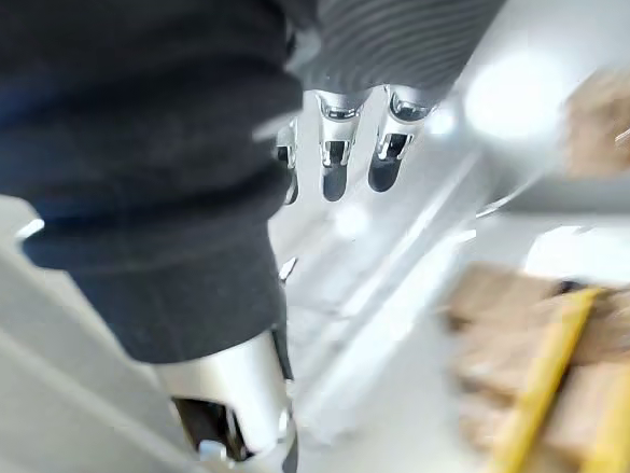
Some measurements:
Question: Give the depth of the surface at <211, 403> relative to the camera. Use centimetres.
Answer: 6.9 centimetres.

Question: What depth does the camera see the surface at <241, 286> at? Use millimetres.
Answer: 63 millimetres.

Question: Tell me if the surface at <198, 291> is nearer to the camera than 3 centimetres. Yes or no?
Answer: No.

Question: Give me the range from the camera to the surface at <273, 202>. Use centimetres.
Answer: 6.2 centimetres.

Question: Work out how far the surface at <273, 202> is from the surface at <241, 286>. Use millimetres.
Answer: 17 millimetres.

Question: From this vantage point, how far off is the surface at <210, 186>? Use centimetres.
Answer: 5.5 centimetres.

